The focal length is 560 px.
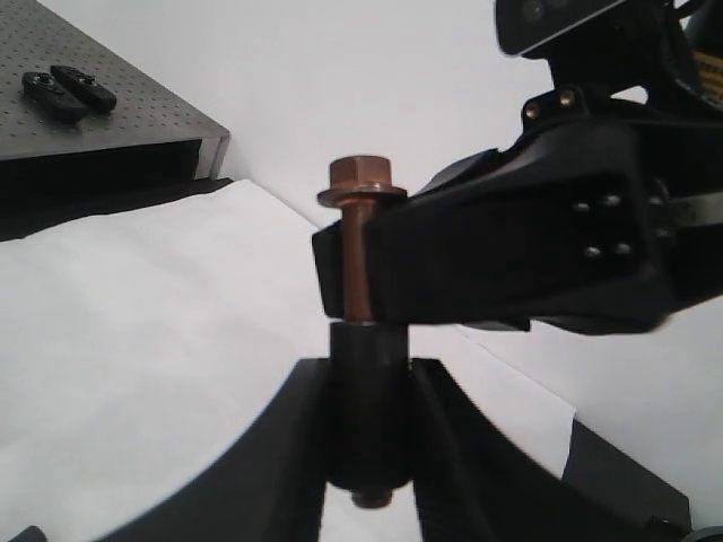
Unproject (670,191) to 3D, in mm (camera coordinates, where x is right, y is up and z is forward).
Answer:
(73, 13, 133)

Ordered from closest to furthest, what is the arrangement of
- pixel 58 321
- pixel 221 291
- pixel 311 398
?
1. pixel 311 398
2. pixel 58 321
3. pixel 221 291

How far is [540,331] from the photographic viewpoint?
0.728 meters

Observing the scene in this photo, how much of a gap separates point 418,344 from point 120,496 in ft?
1.313

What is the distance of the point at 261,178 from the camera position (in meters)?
0.884

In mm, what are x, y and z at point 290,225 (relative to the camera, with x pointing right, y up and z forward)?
(-106, 32, 827)

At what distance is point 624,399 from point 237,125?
66.9 centimetres

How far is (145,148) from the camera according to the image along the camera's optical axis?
74.2 cm

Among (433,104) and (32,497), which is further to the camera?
(433,104)

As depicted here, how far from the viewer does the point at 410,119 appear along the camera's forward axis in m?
0.739

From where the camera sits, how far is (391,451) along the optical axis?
106 millimetres

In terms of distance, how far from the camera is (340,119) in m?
0.789

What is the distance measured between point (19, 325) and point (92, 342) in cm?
5.8

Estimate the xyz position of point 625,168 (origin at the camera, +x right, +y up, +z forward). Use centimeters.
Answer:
(5.5, 1.6, 11.7)

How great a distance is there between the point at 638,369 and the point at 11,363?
25.90 inches

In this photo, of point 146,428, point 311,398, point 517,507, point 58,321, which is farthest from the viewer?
point 58,321

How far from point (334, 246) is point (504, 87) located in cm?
60.3

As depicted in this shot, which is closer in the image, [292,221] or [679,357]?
[679,357]

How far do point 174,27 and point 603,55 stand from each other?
85.8 cm

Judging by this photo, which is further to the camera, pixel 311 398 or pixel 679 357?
pixel 679 357

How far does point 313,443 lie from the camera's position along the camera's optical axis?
0.090m

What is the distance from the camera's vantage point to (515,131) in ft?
2.227

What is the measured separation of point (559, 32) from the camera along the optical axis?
0.161 m
